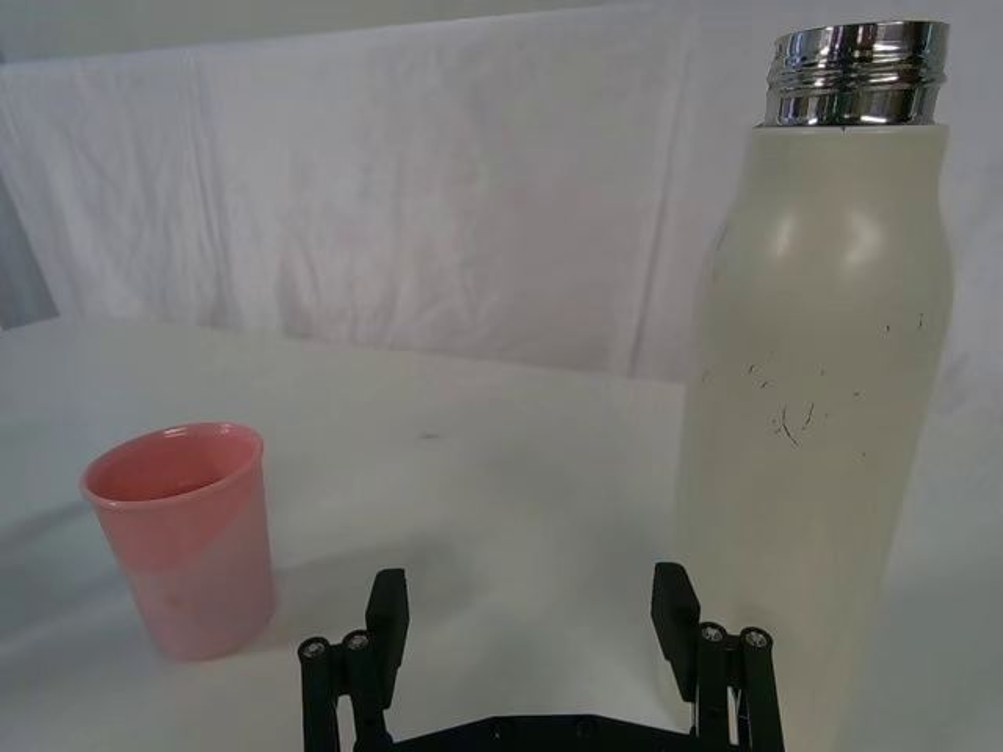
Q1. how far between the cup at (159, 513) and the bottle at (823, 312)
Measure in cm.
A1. About 22.7cm

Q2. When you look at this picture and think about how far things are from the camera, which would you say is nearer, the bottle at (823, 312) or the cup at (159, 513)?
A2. The bottle

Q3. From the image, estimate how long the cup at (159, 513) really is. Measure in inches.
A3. About 4.0in

